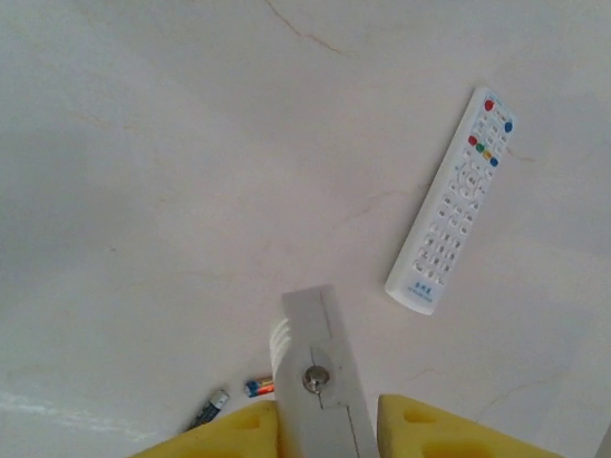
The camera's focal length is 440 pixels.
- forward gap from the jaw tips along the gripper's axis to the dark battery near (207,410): 14.1 cm
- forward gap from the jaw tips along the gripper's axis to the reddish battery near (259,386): 16.1 cm
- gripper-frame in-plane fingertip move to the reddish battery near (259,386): 4.9 cm left, 13.8 cm down
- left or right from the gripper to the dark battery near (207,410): Left
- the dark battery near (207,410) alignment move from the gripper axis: 8.0 cm left, 14.0 cm down
